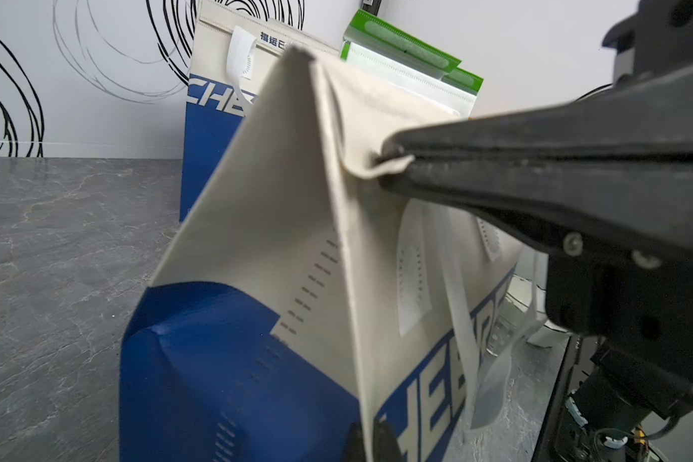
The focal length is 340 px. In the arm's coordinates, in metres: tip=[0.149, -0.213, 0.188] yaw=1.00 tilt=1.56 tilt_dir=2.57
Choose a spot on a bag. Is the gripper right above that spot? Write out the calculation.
Bag: at (239, 41)
Going straight down, the gripper lands at: (369, 434)
Gap right in the image ≈ -0.180 m
Gap up in the image ≈ 0.394 m
Image right, in the arm's axes = (cos(yaw), sin(yaw)) = (cos(1.00), sin(1.00)) = (0.540, 0.841)
Image up, in the arm's axes = (-sin(yaw), cos(yaw)) = (-0.841, 0.540)
Move = gap right × image right + gap up × image up = -0.180 × (0.540, 0.841) + 0.394 × (-0.841, 0.540) = (-0.429, 0.061) m
Target = tip + move = (0.149, -0.213) + (-0.429, 0.061) = (-0.280, -0.152) m
Distance to move = √((-0.429)² + 0.061²) = 0.433 m
Lined up (within 0.02 m)? 0.433 ≥ 0.02, so no
